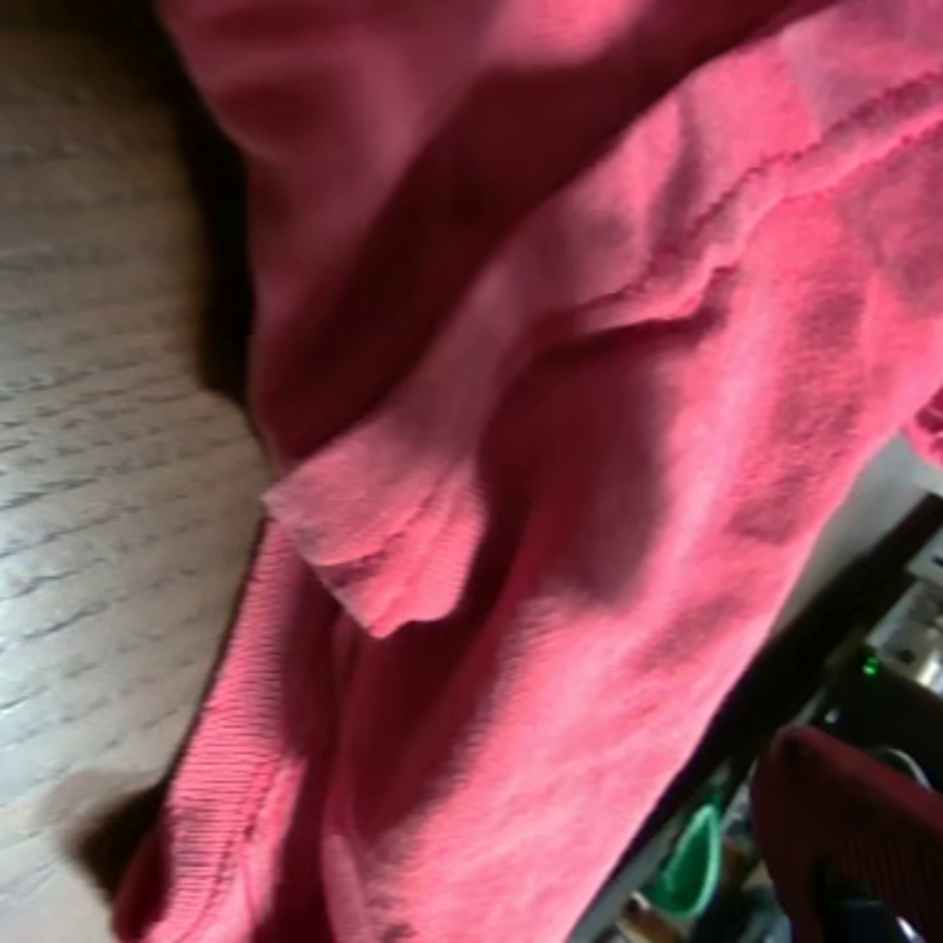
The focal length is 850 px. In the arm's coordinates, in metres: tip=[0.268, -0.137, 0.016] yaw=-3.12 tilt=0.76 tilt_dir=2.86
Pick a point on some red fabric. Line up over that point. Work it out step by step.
Red fabric: at (682, 239)
Where the gripper would land: (200, 611)
Offset right in the picture ≈ 0.043 m
Offset up in the picture ≈ 0.051 m
Picture right, in the arm's axes = (cos(yaw), sin(yaw)) = (cos(-3.12), sin(-3.12)) = (-1.000, -0.022)
Picture up, in the arm's axes = (-sin(yaw), cos(yaw)) = (0.022, -1.000)
Move = offset right * picture right + offset up * picture up = 0.043 * (-1.000, -0.022) + 0.051 * (0.022, -1.000) = (-0.042, -0.052) m
Goal = tip + move = (0.268, -0.137) + (-0.042, -0.052) = (0.226, -0.189) m
Length of the move = sqrt((-0.042)^2 + (-0.052)^2) = 0.067 m
Lined up already (within 0.02 m)? 0.067 >= 0.02, so no
